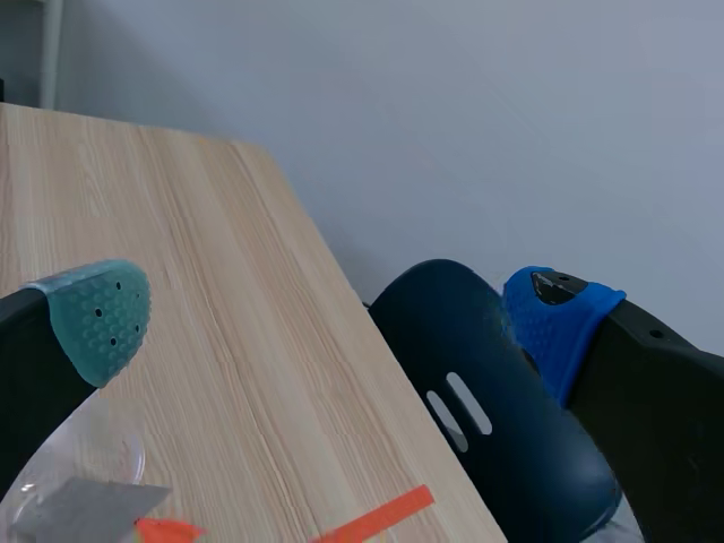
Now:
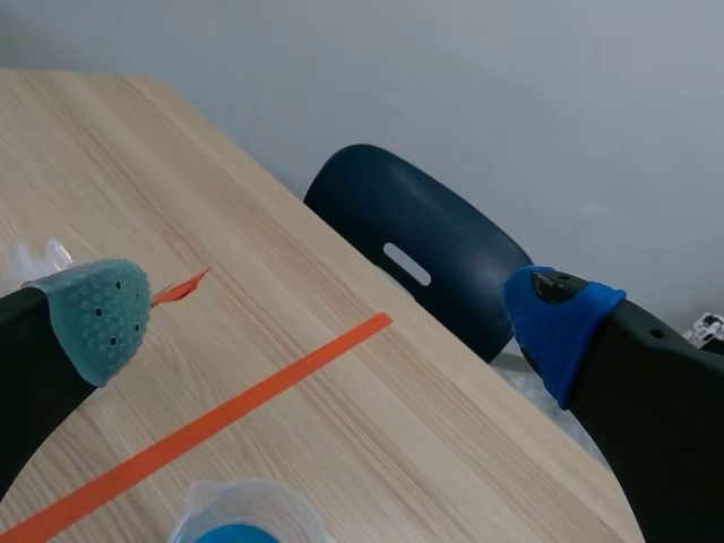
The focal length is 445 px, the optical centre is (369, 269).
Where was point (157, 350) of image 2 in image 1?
[156, 496]
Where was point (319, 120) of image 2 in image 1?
[414, 209]
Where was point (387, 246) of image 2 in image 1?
[451, 375]
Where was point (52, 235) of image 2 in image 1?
hidden
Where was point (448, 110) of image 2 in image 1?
[554, 228]
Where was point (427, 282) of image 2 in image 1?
[487, 431]
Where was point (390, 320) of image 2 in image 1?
[431, 499]
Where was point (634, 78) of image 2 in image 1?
out of view
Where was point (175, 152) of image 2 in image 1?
[255, 234]
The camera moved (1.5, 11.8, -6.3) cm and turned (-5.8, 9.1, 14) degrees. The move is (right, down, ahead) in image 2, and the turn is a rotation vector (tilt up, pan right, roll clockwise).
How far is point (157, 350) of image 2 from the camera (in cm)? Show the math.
Same point in image 1: (156, 496)
Lens distortion: small
Corrected for the turn = (156, 496) rotated by (5.8, -9.1, -14) degrees = (137, 512)
Parallax in y = 512 - 350 = 162 px
Pixels from centre = 512 - 269 = 243 px
Depth = (focal length · move down - pixels from centre · move ahead) / parallax = (445 · 11.8 - 243 · (-6.3)) / 162 = (5251 - (-1530.9)) / 162 = 6781.9 / 162 = 41.9 cm
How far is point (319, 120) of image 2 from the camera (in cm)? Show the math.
Same point in image 1: (414, 209)
Lens distortion: small
Corrected for the turn = (414, 209) rotated by (5.8, -9.1, -14) degrees = (322, 162)
Parallax in y = 162 - 120 = 42 px
Pixels from centre = 162 - 269 = -107 px
Depth = (focal length · move down - pixels from centre · move ahead) / parallax = (445 · 11.8 - (-107) · (-6.3)) / 42 = (5251 - 674.1) / 42 = 4576.9 / 42 = 109.0 cm
